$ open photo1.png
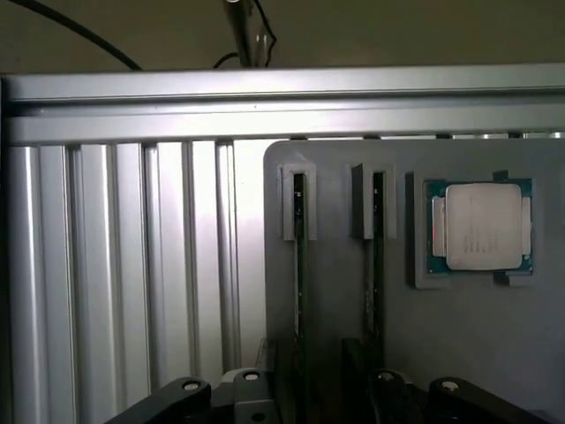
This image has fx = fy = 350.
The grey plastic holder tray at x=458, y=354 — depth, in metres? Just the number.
0.180

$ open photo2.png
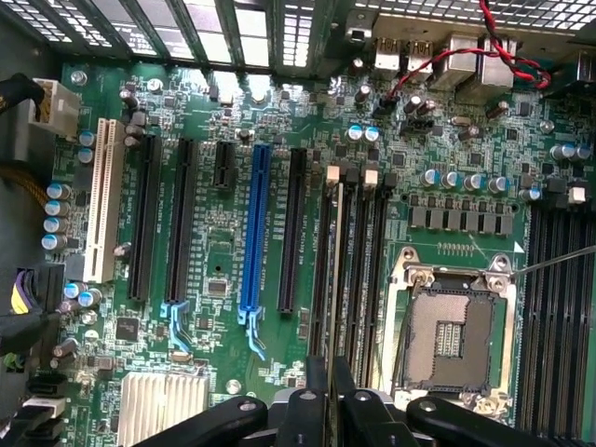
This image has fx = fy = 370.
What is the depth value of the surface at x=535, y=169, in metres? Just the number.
0.216

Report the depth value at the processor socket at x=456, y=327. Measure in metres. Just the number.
0.212

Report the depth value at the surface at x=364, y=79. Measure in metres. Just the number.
0.211

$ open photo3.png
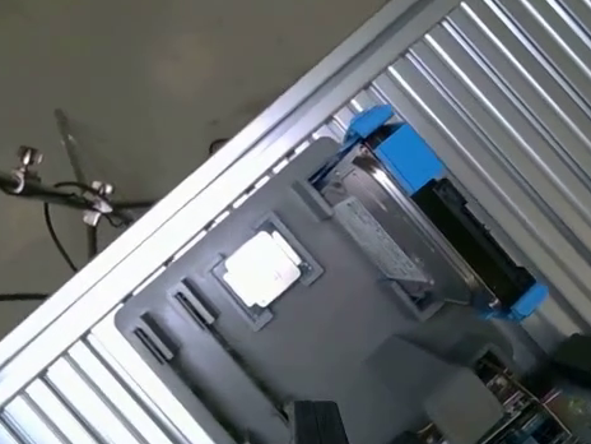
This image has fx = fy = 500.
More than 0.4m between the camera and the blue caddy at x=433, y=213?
No.

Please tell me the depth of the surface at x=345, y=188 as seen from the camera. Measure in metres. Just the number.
0.274

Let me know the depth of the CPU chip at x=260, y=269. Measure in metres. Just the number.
0.347

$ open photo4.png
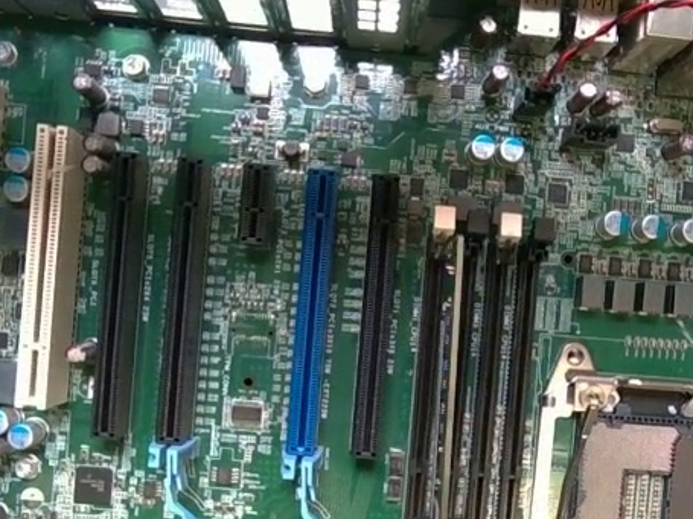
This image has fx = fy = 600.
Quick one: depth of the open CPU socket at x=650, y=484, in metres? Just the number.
0.190

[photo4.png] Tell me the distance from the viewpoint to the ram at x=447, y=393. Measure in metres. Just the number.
0.191

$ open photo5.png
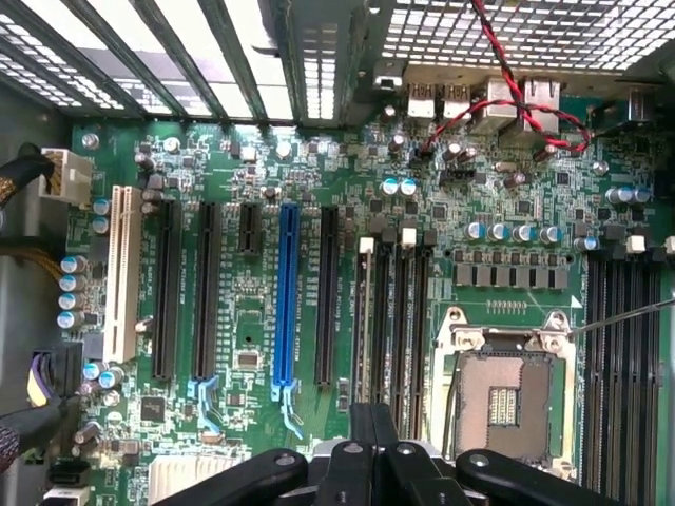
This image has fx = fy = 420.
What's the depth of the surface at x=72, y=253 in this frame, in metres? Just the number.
0.213

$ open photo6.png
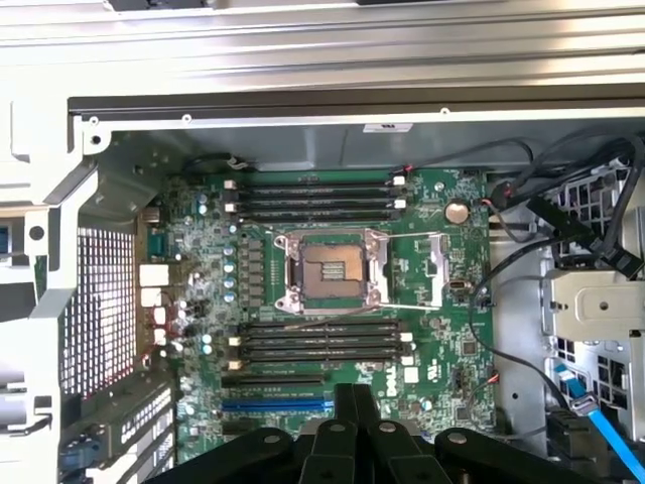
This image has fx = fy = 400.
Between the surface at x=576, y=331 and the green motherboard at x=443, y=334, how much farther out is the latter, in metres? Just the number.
0.084

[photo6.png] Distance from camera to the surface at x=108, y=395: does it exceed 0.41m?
No.

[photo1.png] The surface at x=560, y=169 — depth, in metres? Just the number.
0.180

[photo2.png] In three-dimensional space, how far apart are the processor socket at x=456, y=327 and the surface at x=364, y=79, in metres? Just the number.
0.154

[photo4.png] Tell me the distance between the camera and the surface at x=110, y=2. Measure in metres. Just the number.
0.196

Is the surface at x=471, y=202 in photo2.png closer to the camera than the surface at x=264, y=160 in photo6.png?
Yes.

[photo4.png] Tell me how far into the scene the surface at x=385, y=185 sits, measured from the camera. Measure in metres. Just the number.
0.194

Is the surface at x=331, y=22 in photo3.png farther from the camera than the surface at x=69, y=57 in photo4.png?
Yes.

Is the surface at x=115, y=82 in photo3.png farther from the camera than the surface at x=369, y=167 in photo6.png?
Yes.

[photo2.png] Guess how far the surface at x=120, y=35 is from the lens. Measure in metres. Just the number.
0.182

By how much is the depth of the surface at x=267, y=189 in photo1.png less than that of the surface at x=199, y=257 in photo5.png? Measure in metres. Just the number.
0.032

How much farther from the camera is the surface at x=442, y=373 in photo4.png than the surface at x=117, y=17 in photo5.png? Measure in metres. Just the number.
0.065

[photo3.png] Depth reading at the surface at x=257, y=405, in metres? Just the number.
0.351

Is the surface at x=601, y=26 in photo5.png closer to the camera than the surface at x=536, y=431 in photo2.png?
Yes.

